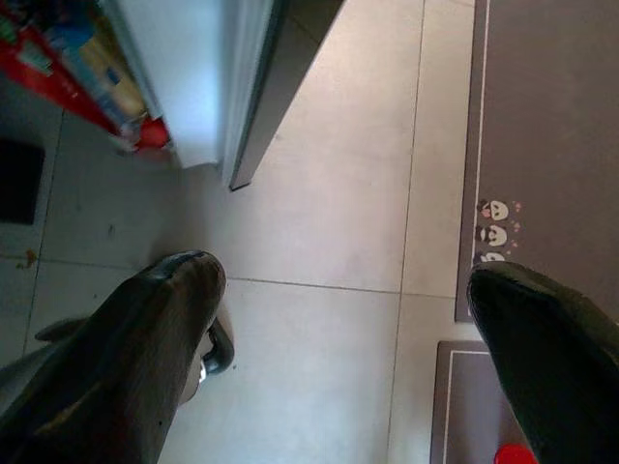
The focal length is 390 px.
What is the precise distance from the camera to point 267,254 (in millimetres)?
695

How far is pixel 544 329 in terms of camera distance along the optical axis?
71mm

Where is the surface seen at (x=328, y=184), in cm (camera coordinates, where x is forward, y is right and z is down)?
(73.0, 3.4, -8.1)

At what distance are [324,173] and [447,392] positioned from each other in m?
0.498

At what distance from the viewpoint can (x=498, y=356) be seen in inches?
3.45

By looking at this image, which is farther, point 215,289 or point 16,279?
point 16,279

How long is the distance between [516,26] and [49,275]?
3.452 feet

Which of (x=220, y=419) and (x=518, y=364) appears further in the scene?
(x=220, y=419)

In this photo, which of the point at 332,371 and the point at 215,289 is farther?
the point at 332,371

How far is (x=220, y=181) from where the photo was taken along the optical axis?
677mm

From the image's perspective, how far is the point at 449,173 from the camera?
803mm

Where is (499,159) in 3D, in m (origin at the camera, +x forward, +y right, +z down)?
(0.839, 0.408, -0.145)

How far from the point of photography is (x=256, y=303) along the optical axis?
689 mm

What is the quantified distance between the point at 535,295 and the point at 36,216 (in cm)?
71.6

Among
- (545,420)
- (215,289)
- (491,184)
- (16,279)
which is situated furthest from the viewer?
(491,184)

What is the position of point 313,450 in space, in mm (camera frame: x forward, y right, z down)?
(704, 7, 403)

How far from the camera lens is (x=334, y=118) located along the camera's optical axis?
73.9cm

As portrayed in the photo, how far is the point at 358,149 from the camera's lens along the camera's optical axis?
75.0 centimetres

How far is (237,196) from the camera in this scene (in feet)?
2.240

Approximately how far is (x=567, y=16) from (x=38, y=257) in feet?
3.944

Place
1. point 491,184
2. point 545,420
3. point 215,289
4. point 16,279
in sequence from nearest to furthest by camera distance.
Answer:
point 545,420 < point 215,289 < point 16,279 < point 491,184

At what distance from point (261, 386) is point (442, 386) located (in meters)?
0.361

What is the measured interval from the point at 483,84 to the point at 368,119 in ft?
0.948
